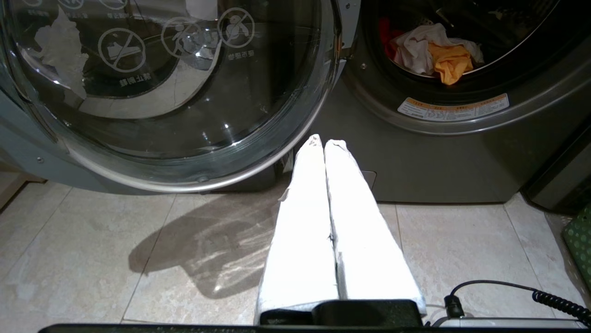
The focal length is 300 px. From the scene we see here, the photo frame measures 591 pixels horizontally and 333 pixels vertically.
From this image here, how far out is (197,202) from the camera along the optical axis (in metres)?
0.894

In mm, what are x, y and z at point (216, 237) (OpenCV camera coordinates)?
(-218, 185, 819)

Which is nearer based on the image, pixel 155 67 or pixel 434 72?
pixel 155 67

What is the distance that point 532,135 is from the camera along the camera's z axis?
693 mm

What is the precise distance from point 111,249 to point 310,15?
0.771 metres

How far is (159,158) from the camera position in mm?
435

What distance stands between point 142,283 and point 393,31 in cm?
90.3

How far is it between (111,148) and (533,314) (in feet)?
3.040

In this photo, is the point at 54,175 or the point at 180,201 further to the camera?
the point at 180,201

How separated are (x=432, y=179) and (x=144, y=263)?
0.785 metres

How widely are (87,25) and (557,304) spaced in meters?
0.772

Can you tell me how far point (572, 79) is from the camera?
23.82 inches

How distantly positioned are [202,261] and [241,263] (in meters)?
0.101

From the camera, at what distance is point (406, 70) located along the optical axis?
720mm

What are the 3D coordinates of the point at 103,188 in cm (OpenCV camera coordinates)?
(-30.1, 3.0, 46.7)

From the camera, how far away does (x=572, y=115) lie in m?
0.651

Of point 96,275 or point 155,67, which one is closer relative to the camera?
point 155,67

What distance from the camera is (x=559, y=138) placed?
702 mm

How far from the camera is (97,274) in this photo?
750mm

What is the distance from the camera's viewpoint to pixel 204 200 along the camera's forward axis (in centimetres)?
90.1

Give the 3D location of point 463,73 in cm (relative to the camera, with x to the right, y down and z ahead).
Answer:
(39.7, -22.6, 71.0)
